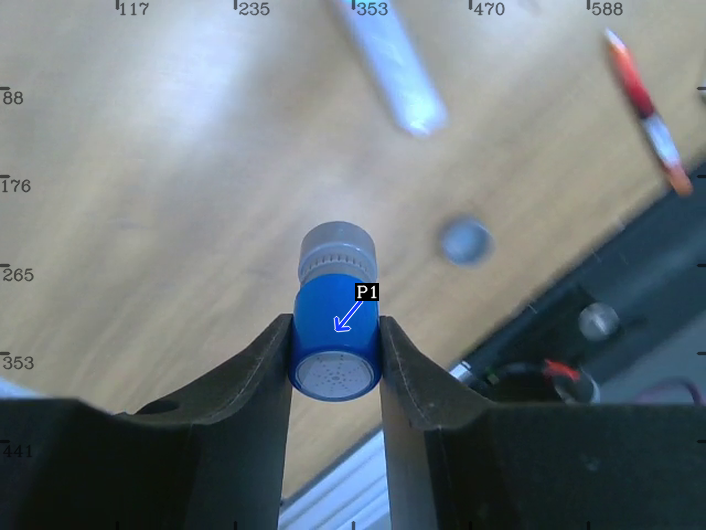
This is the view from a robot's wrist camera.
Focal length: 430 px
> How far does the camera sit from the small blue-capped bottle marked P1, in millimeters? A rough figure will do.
122 millimeters
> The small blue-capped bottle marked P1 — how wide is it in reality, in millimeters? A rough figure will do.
26 millimeters
